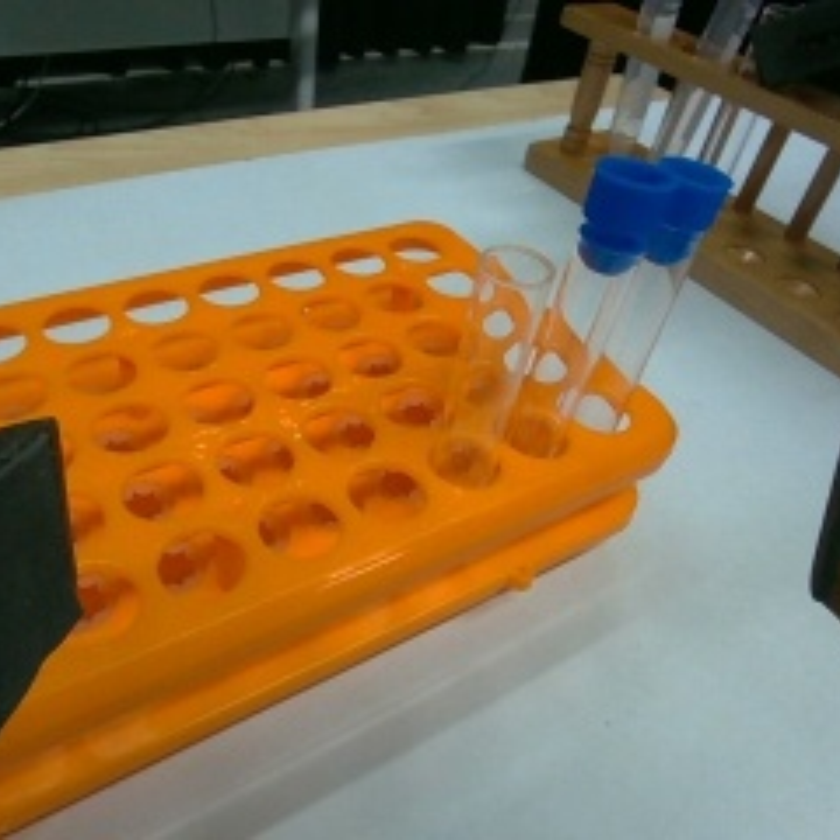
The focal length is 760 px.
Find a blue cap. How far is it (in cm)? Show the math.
Pixel: (631, 190)
Edges: (598, 266), (642, 163)
Apparent size = sqrt((642 - 598)**2 + (266 - 163)**2) = 112 px
True size ~ 2.2 cm
Depth = focal length * true size / apparent size = 760 * 2.2 / 112 = 14.9 cm
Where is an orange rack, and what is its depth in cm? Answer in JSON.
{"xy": [232, 376], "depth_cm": 19.9}
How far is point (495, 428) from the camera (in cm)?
17.5
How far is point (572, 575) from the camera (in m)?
0.224
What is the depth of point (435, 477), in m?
0.181
